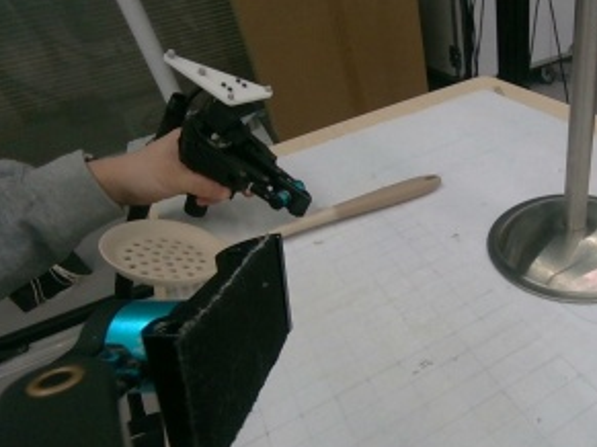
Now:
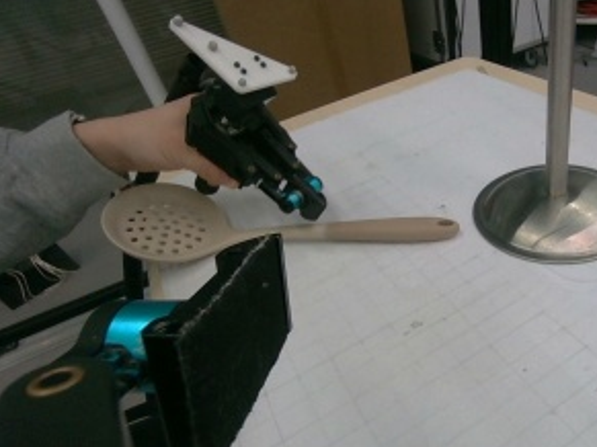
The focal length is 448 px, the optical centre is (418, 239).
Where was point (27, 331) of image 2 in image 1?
[38, 334]
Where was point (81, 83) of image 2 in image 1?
[103, 89]
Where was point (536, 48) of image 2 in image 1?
[553, 64]
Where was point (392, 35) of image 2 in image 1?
[409, 50]
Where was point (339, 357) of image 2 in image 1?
[344, 396]
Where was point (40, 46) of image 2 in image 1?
[65, 53]
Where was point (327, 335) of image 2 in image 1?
[332, 370]
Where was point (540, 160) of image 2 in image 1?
[558, 189]
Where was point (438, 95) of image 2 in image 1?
[453, 116]
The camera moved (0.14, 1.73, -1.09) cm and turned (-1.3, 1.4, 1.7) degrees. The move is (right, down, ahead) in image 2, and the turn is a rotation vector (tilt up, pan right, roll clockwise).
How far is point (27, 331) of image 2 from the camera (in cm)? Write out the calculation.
Same point in image 1: (38, 334)
Lens distortion: small
With the camera's turn undone = (38, 334) rotated by (1.3, -1.4, -1.7) degrees = (24, 337)
Parallax in y = 337 - 331 = 6 px, too small to triangulate
Depth: about 138.6 cm
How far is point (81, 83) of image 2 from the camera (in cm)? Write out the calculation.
Same point in image 1: (103, 89)
Lens distortion: small
With the camera's turn undone = (103, 89) rotated by (1.3, -1.4, -1.7) degrees = (79, 85)
Parallax in x = 79 - 81 = -2 px, too small to triangulate
Depth: about 245.5 cm
